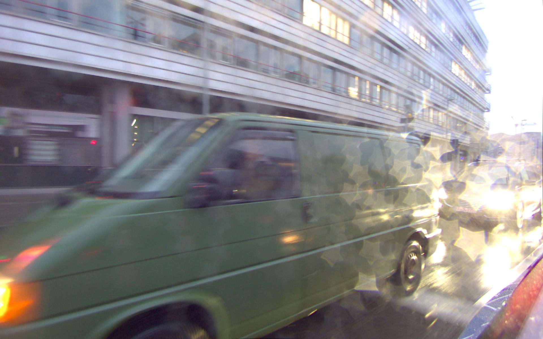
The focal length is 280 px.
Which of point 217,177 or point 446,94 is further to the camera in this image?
point 446,94

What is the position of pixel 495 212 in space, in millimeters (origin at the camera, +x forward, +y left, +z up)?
(6777, -5505, -1078)

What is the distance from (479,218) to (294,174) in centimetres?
698

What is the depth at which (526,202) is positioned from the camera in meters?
7.02

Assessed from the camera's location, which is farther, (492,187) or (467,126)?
(467,126)

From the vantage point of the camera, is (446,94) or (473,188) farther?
(446,94)

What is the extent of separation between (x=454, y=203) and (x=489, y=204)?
2.40 feet

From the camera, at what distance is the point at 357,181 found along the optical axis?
2.62 meters

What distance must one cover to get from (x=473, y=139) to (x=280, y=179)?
37644mm

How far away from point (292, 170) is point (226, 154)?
83cm

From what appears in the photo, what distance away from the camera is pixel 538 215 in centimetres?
872

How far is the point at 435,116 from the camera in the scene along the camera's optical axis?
2969 centimetres

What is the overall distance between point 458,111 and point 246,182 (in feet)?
134

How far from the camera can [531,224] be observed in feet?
24.4

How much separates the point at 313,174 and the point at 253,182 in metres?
0.53

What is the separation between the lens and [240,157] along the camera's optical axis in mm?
1857

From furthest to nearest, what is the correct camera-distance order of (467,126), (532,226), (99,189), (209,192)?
(467,126)
(532,226)
(209,192)
(99,189)

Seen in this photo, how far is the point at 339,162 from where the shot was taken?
2.54m

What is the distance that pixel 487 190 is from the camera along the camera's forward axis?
7124 mm

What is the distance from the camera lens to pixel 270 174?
91.1 inches

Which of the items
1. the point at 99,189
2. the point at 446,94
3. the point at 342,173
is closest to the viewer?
the point at 99,189

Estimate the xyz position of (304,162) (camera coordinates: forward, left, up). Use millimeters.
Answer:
(2291, -299, 27)

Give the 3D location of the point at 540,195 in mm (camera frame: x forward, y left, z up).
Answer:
(7881, -7644, -787)
